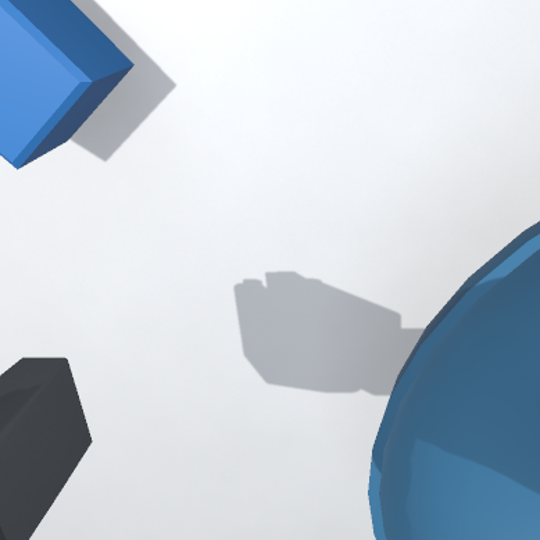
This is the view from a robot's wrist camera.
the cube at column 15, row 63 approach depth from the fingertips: 4.6 cm.
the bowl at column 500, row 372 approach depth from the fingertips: 7.5 cm.
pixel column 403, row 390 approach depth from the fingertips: 3.0 cm.
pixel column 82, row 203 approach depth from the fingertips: 7.7 cm.
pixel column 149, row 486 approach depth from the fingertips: 8.0 cm.
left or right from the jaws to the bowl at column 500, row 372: Right.
